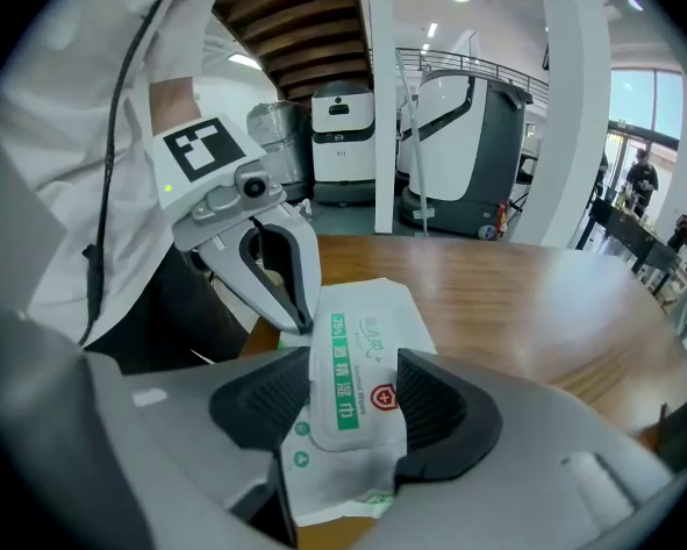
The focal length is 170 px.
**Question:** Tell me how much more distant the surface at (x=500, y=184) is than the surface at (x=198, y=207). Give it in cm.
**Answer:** About 64.5 cm.

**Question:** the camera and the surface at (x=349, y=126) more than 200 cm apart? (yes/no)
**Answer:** No.

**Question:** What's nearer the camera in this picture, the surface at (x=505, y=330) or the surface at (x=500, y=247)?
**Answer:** The surface at (x=505, y=330).

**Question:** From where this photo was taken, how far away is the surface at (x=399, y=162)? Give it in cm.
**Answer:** About 152.7 cm.

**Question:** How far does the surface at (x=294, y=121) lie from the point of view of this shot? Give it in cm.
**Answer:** About 136.5 cm.

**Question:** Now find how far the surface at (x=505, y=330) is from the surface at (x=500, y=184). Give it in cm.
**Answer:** About 114.4 cm.

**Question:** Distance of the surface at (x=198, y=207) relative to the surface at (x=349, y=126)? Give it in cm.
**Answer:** About 151.9 cm.

